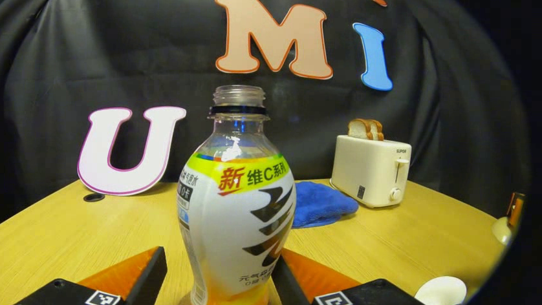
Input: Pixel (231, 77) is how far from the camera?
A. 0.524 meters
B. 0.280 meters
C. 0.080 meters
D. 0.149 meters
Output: A
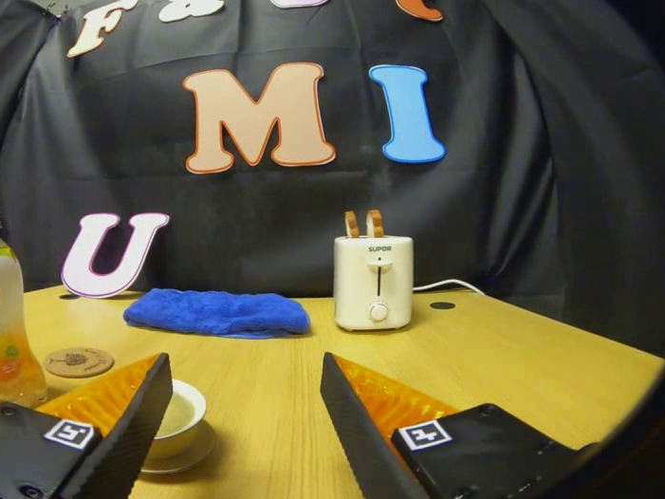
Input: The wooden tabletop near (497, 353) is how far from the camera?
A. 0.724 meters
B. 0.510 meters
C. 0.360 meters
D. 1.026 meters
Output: C
